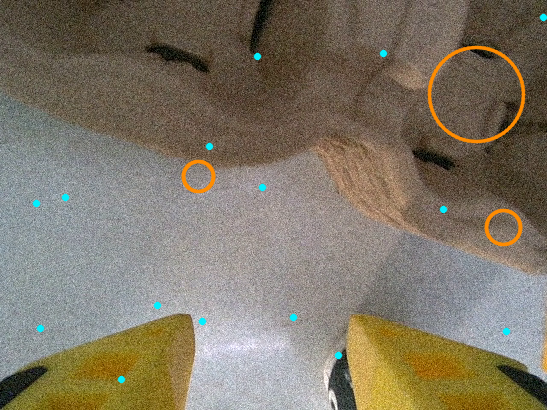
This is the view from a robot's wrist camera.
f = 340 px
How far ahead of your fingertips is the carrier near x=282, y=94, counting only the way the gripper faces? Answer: 3.1 cm
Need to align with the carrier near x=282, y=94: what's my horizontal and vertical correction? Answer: right 0.3 cm, then up 5.9 cm
